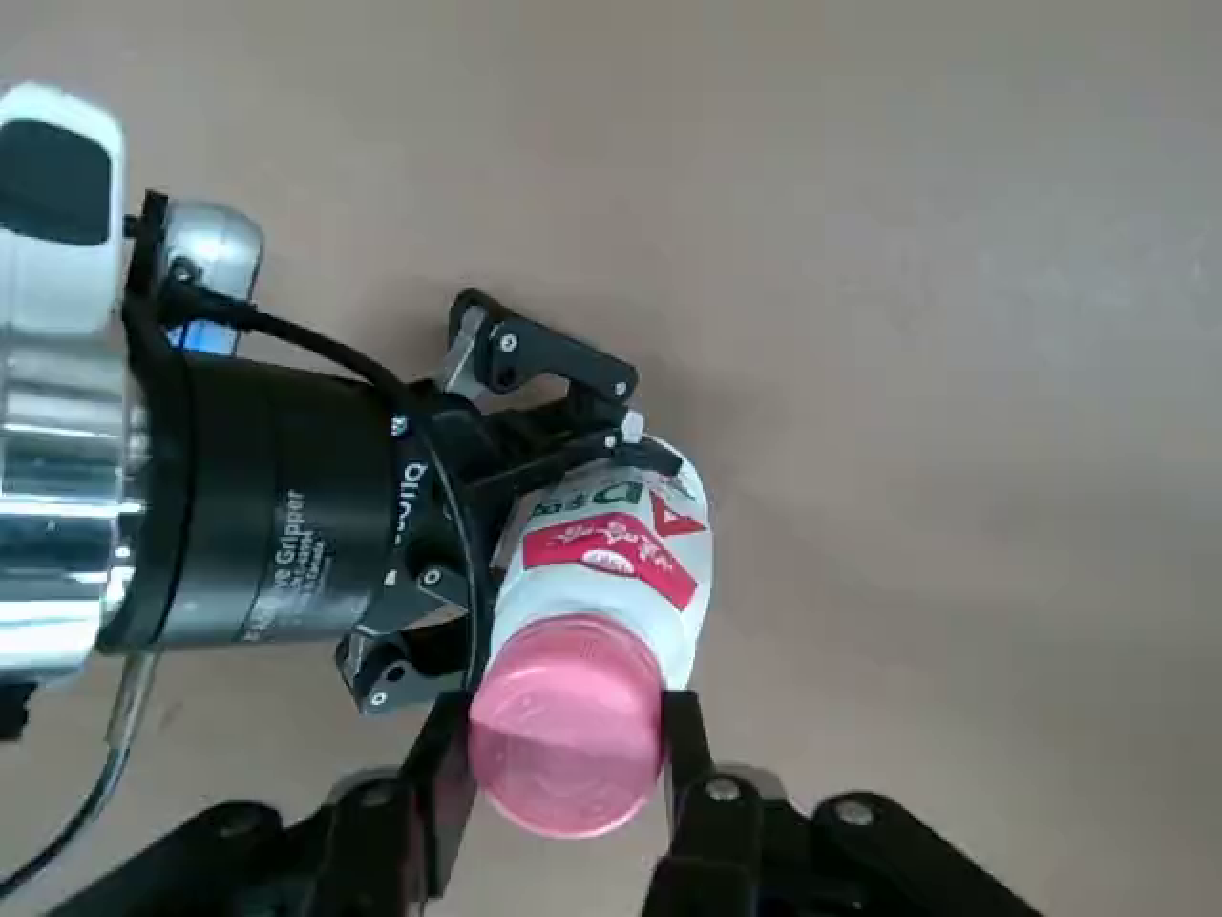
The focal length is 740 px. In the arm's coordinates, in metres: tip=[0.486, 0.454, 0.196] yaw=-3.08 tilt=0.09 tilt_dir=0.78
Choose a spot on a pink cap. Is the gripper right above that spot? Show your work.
Pink cap: at (566, 721)
Spot straight below the gripper: (573, 720)
Error right in the picture ≈ 0.002 m
Error up in the picture ≈ 0.010 m
Picture right, in the arm's axes = (cos(yaw), sin(yaw)) = (cos(-3.08), sin(-3.08)) = (-0.998, -0.062)
Picture up, in the arm's axes = (-sin(yaw), cos(yaw)) = (0.062, -0.998)
Move = error right * picture right + error up * picture up = 0.002 * (-0.998, -0.062) + 0.010 * (0.062, -0.998) = (-0.001, -0.010) m
Goal = tip + move = (0.486, 0.454) + (-0.001, -0.010) = (0.485, 0.444) m
Distance to move = sqrt((-0.001)^2 + (-0.010)^2) = 0.010 m
Lined up (within 0.02 m)? 0.010 < 0.02, so yes
